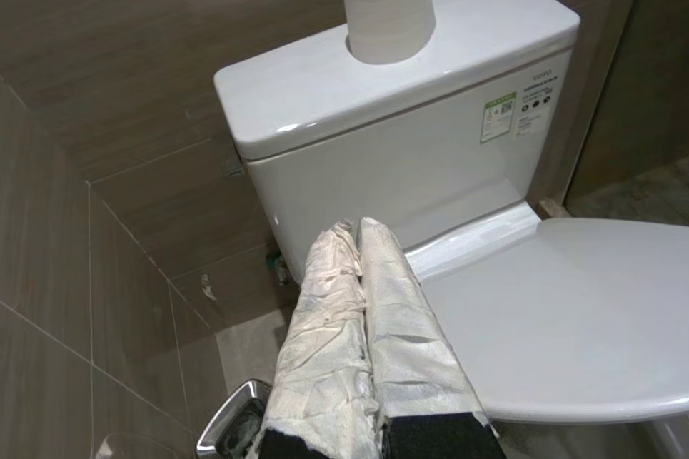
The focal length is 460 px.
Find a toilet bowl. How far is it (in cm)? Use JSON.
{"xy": [380, 123], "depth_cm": 52.6}
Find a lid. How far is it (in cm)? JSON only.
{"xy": [300, 93], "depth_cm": 53.0}
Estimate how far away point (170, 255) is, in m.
0.971
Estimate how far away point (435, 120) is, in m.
0.549
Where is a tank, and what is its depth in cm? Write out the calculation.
Location: (403, 141)
Edges: (252, 181), (567, 67)
Size in pixels = √((567 - 252)² + (181 - 67)²) = 335 px
True size ≈ 40.5 cm
Depth = focal length · true size / size in pixels = 460 · 40.5 / 335 = 55.6 cm
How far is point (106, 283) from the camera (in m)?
0.703
